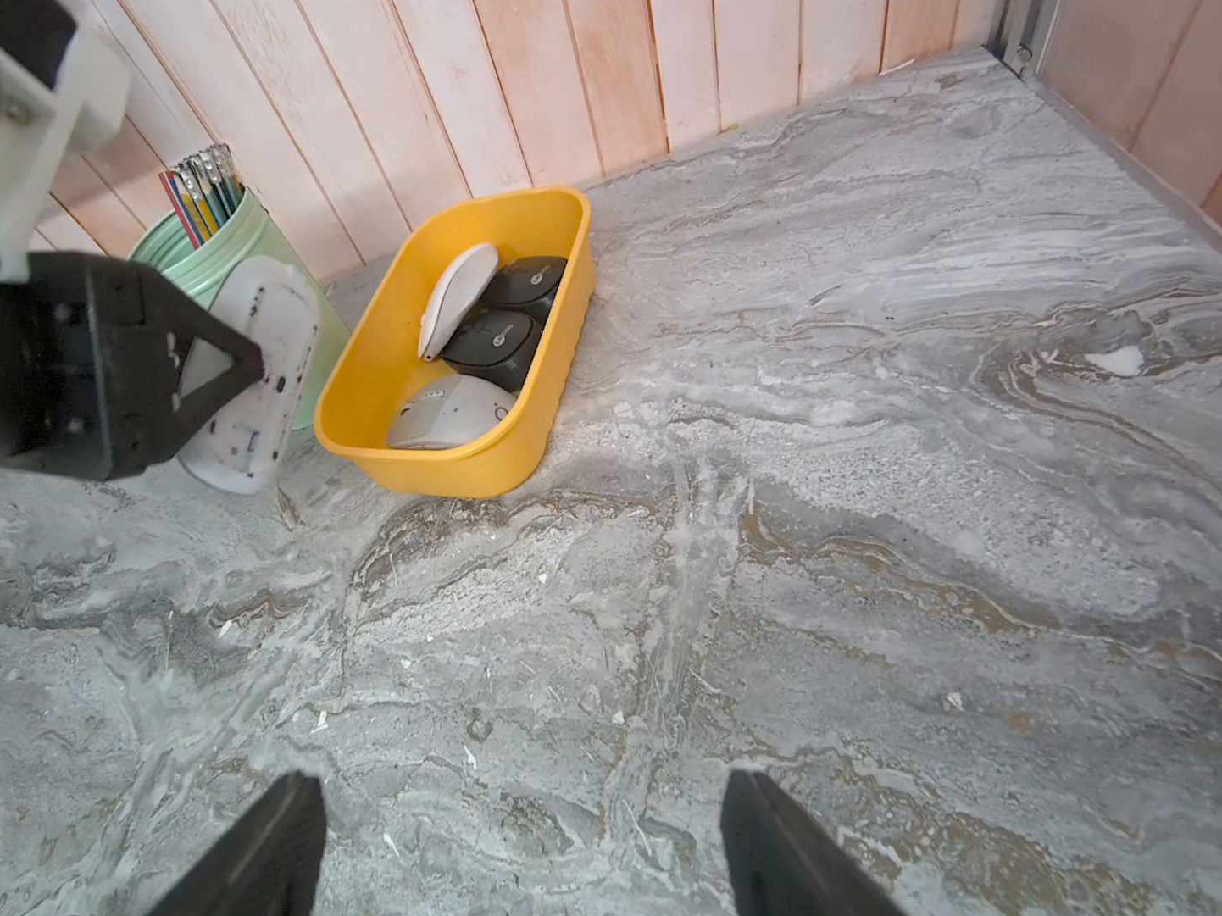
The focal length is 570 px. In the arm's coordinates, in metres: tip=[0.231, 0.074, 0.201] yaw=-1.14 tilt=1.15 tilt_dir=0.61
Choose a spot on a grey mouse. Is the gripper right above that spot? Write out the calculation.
Grey mouse: at (461, 405)
Spot straight below the gripper: (696, 888)
Gap right in the picture ~ -0.106 m
Gap up in the picture ~ 0.250 m
Picture right, in the arm's axes = (cos(yaw), sin(yaw)) = (cos(-1.14), sin(-1.14)) = (0.418, -0.909)
Picture up, in the arm's axes = (-sin(yaw), cos(yaw)) = (0.909, 0.418)
Move = gap right * picture right + gap up * picture up = -0.106 * (0.418, -0.909) + 0.250 * (0.909, 0.418) = (0.183, 0.201) m
New position = tip + move = (0.231, 0.074) + (0.183, 0.201) = (0.414, 0.275) m
Distance to move = sqrt(0.183**2 + 0.201**2) = 0.272 m
Lined up (within 0.02 m)? 0.272 >= 0.02, so no
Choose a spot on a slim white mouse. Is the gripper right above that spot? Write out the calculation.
Slim white mouse: at (461, 285)
Spot straight below the gripper: (696, 888)
Gap right in the picture ~ -0.112 m
Gap up in the picture ~ 0.367 m
Picture right, in the arm's axes = (cos(yaw), sin(yaw)) = (cos(-1.14), sin(-1.14)) = (0.418, -0.909)
Picture up, in the arm's axes = (-sin(yaw), cos(yaw)) = (0.909, 0.418)
Move = gap right * picture right + gap up * picture up = -0.112 * (0.418, -0.909) + 0.367 * (0.909, 0.418) = (0.287, 0.255) m
New position = tip + move = (0.231, 0.074) + (0.287, 0.255) = (0.518, 0.329) m
Distance to move = sqrt(0.287**2 + 0.255**2) = 0.384 m
Lined up (within 0.02 m)? 0.384 >= 0.02, so no
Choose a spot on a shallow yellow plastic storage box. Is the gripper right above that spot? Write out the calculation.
Shallow yellow plastic storage box: at (535, 221)
Spot straight below the gripper: (696, 888)
Gap right in the picture ~ -0.049 m
Gap up in the picture ~ 0.415 m
Picture right, in the arm's axes = (cos(yaw), sin(yaw)) = (cos(-1.14), sin(-1.14)) = (0.418, -0.909)
Picture up, in the arm's axes = (-sin(yaw), cos(yaw)) = (0.909, 0.418)
Move = gap right * picture right + gap up * picture up = -0.049 * (0.418, -0.909) + 0.415 * (0.909, 0.418) = (0.357, 0.218) m
New position = tip + move = (0.231, 0.074) + (0.357, 0.218) = (0.588, 0.292) m
Distance to move = sqrt(0.357**2 + 0.218**2) = 0.418 m
Lined up (within 0.02 m)? 0.418 >= 0.02, so no
